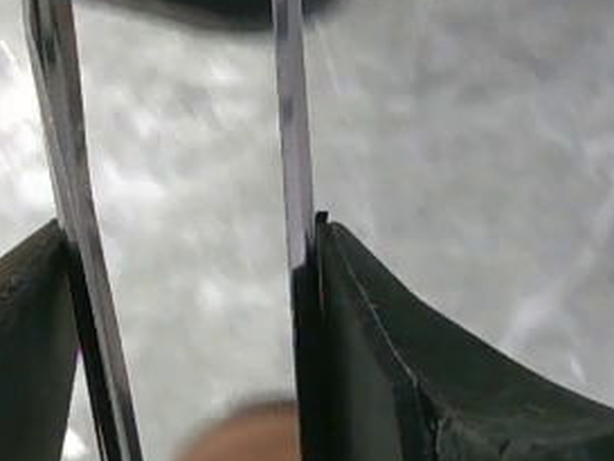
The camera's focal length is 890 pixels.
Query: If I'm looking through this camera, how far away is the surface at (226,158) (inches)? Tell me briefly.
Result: Maybe 11.3 in.
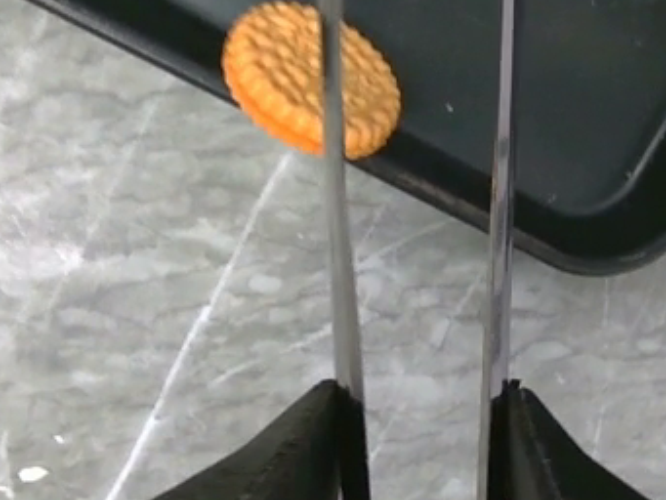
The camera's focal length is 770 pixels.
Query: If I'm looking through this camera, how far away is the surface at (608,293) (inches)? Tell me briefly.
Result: Maybe 10.4 in.
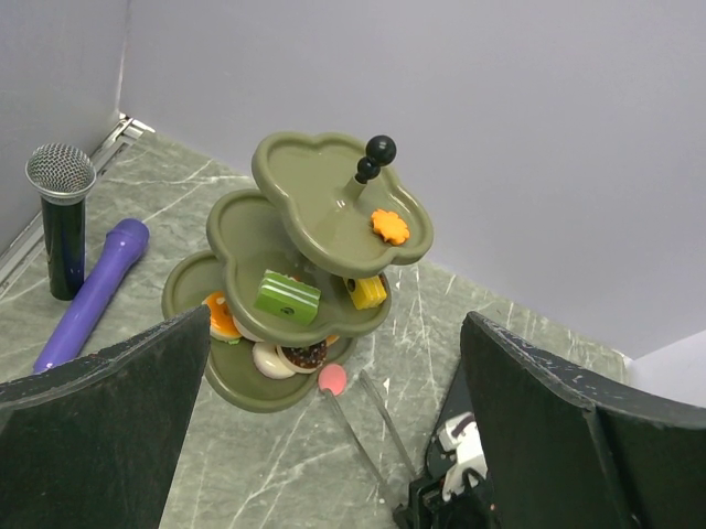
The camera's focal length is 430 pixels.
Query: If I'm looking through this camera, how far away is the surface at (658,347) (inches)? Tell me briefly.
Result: Maybe 37.8 in.
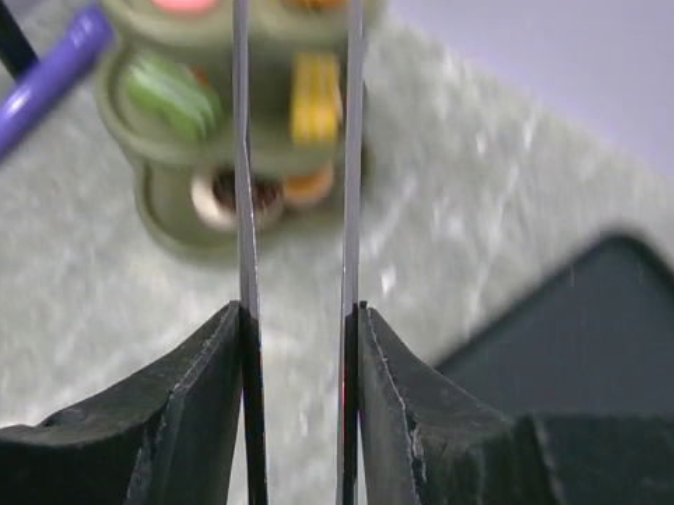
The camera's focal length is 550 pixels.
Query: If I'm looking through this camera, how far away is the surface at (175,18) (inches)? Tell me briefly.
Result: Maybe 12.5 in.
